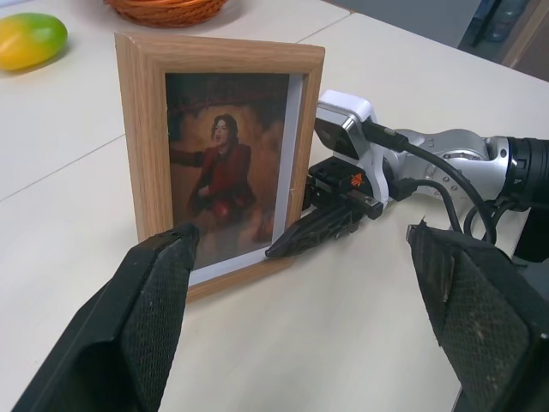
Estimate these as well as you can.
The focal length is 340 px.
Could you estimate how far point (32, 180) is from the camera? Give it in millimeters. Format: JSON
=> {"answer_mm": 314}
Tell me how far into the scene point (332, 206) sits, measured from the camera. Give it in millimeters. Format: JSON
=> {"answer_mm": 275}
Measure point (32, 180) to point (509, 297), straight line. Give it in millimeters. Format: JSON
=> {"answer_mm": 372}
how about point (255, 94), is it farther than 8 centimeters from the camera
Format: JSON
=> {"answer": true}
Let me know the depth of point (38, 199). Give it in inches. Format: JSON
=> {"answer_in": 12}
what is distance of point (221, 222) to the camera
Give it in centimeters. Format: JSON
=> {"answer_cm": 22}
